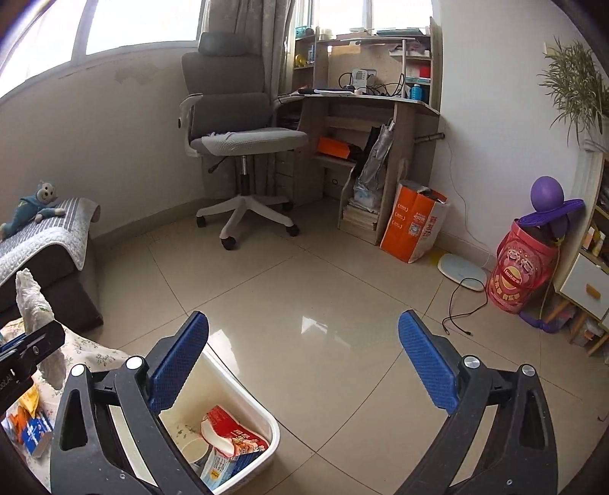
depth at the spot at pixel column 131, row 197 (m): 1.015
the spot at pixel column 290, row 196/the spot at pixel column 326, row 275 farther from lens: spot at pixel column 290, row 196
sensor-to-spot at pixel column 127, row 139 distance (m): 0.860
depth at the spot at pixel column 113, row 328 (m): 0.585
